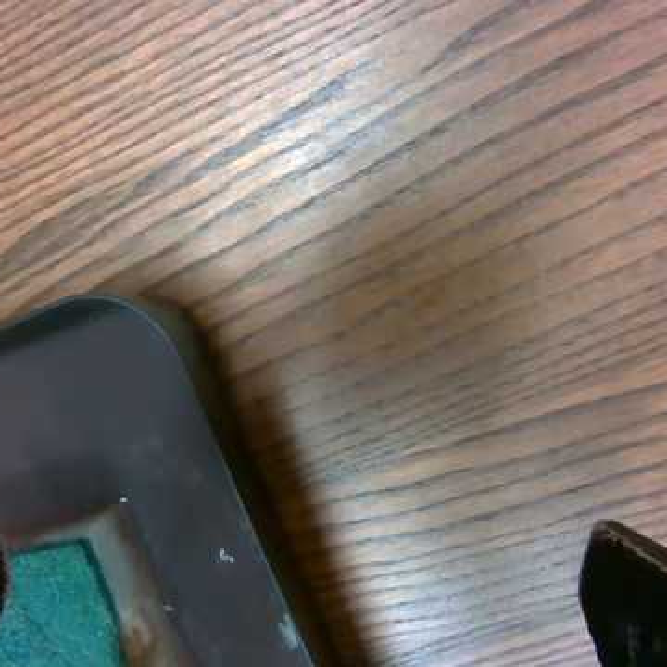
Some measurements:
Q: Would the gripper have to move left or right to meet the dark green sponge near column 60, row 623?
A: left
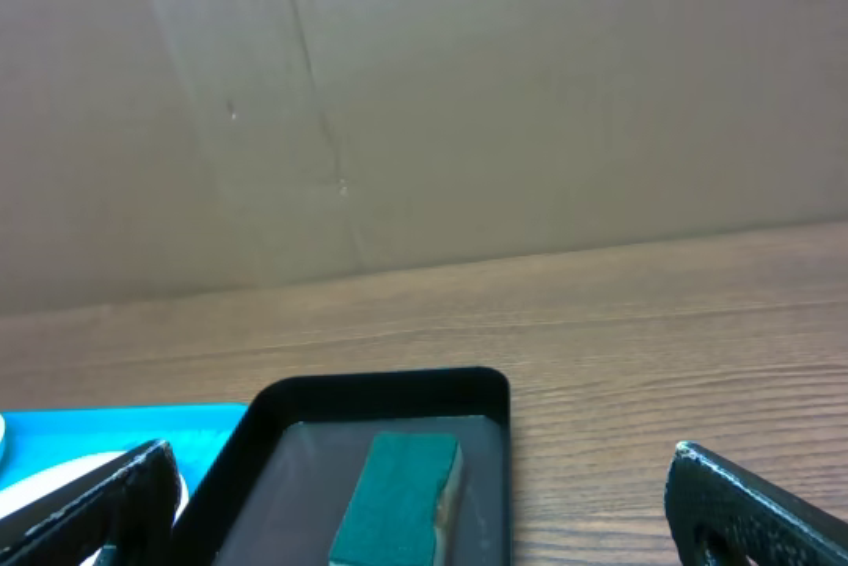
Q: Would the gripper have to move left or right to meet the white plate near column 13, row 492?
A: left
